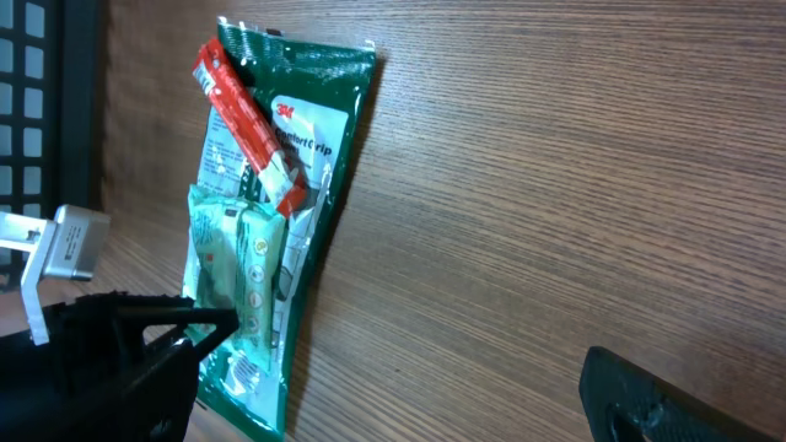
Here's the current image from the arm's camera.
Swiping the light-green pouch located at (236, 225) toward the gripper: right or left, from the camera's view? right
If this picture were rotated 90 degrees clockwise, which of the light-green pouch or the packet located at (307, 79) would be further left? the light-green pouch
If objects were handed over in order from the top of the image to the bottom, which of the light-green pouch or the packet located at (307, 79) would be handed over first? the packet
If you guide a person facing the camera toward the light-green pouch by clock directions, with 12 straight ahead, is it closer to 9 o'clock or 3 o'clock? 3 o'clock
